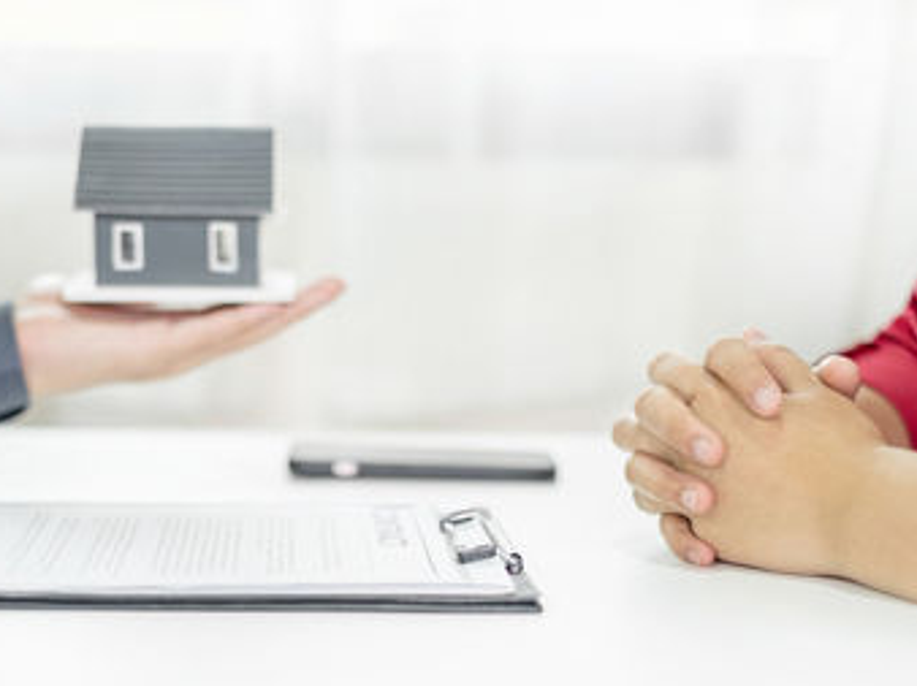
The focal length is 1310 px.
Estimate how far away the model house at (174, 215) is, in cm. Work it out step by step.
Opposite edges: (74, 205), (272, 205)
Actual size ≈ 16.7 cm
Size in the image = 272 − 74 = 198 px
Depth = focal length × actual size / size in the image = 1310 × 16.7 / 198 = 110.5 cm
